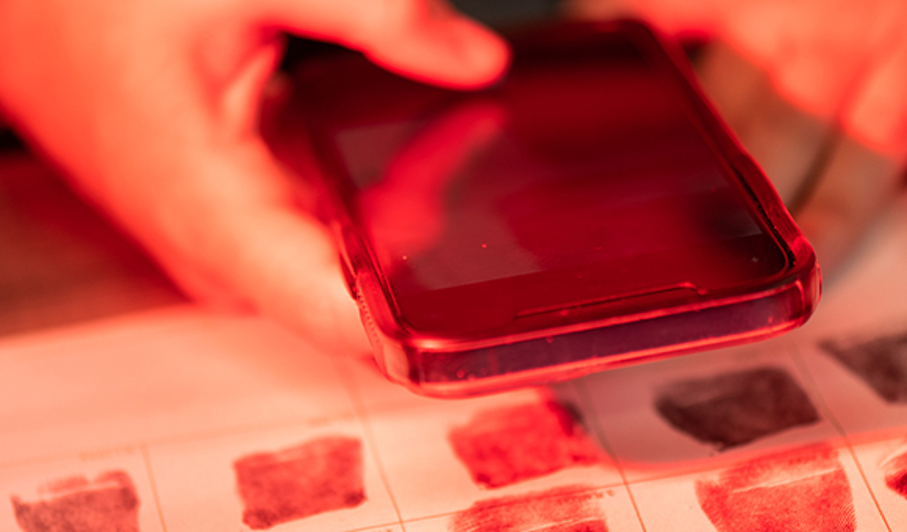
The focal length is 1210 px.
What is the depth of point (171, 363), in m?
0.22
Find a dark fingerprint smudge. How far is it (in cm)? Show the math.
Pixel: (735, 406)
Edge pixels: (656, 409), (812, 404)
Apparent size = √((812 − 656)² + (409 − 404)²) = 156 px
True size ≈ 2.7 cm
Depth = focal length × true size / apparent size = 1210 × 2.7 / 156 = 20.9 cm
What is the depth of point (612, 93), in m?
0.23
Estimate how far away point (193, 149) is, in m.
0.23
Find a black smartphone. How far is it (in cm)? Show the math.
Pixel: (548, 213)
Edge pixels: (290, 138), (815, 260)
Apparent size = √((815 − 290)² + (260 − 138)²) = 539 px
True size ≈ 9.1 cm
Depth = focal length × true size / apparent size = 1210 × 9.1 / 539 = 20.4 cm
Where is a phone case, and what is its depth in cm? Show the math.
Pixel: (577, 321)
Edge pixels: (333, 218), (817, 293)
Apparent size = √((817 − 333)² + (293 − 218)²) = 490 px
True size ≈ 7.4 cm
Depth = focal length × true size / apparent size = 1210 × 7.4 / 490 = 18.3 cm
